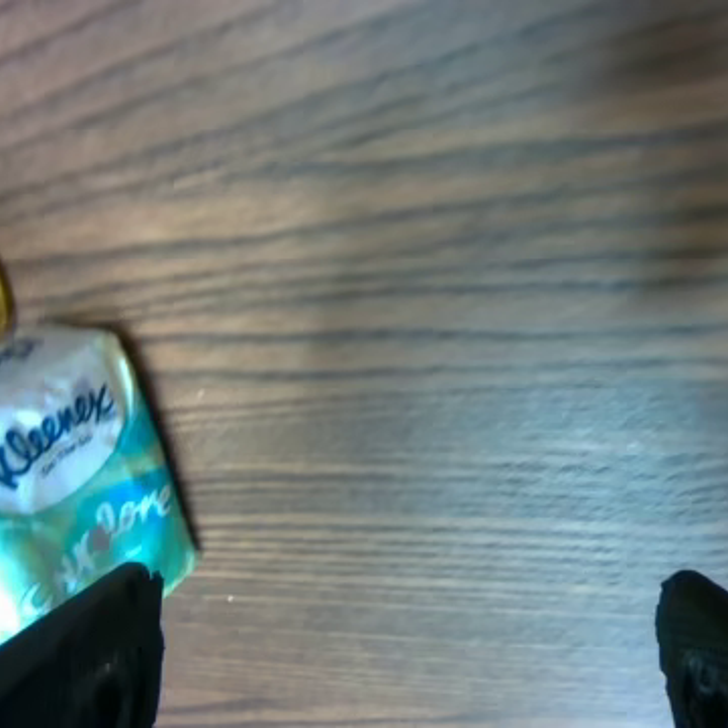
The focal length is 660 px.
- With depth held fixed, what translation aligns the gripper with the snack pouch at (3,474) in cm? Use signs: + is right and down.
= (-7.9, -0.1)
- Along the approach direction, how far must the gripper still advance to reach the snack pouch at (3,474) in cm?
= 3.0
